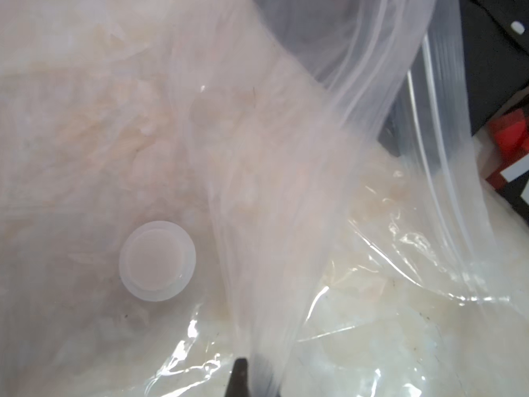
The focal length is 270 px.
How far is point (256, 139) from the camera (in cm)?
22.8
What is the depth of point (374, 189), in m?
0.217
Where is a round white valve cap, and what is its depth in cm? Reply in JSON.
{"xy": [156, 258], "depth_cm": 20.6}
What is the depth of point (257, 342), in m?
0.193
